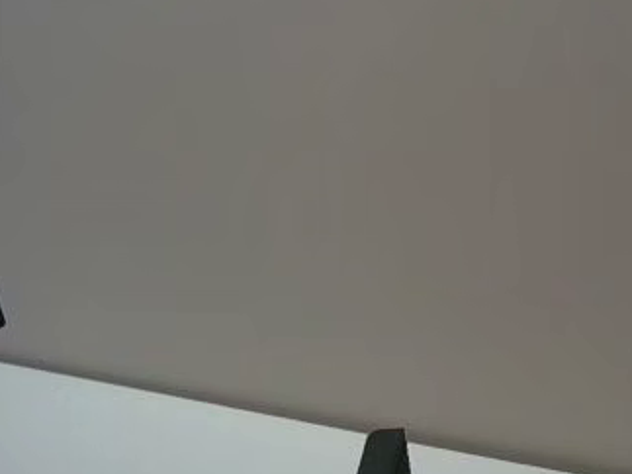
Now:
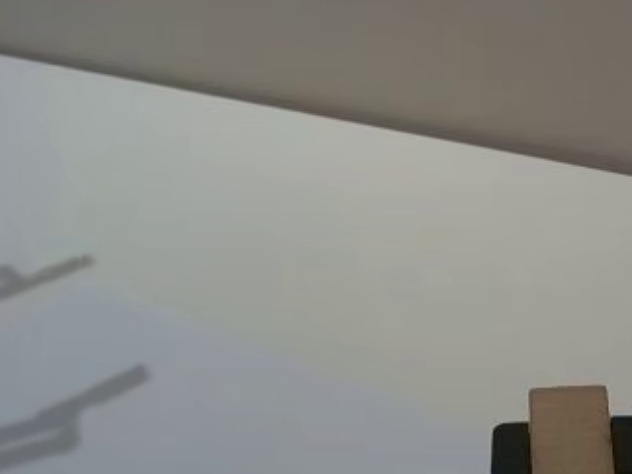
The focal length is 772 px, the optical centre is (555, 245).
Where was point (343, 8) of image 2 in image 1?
[305, 333]
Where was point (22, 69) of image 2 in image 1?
[3, 379]
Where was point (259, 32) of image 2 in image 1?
[229, 348]
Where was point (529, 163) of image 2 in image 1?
[456, 454]
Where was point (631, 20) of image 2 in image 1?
[534, 347]
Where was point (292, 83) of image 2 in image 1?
[253, 387]
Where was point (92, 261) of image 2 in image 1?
out of view
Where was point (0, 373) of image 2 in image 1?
out of view
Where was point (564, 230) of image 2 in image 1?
out of view
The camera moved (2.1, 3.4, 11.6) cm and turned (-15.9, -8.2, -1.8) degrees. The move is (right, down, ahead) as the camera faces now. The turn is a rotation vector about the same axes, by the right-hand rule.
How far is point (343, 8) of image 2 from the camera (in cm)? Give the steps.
Same point in image 1: (305, 333)
Lens distortion: small
Without the rotation = (305, 333) rotated by (15.9, 8.2, 1.8) degrees = (422, 112)
Disparity in y = 112 - 8 = 104 px
Pixels from centre = 112 - 245 = -133 px
Depth = (focal length × move down - pixels from centre × move ahead) / disparity = (772 × 3.4 - (-133) × 11.6) / 104 = (2624.8 - (-1542.8)) / 104 = 4167.6 / 104 = 40.1 cm
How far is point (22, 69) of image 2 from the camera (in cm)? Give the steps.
Same point in image 1: (3, 379)
Lens distortion: too large to triangulate
Estimated depth ≈ 45.4 cm
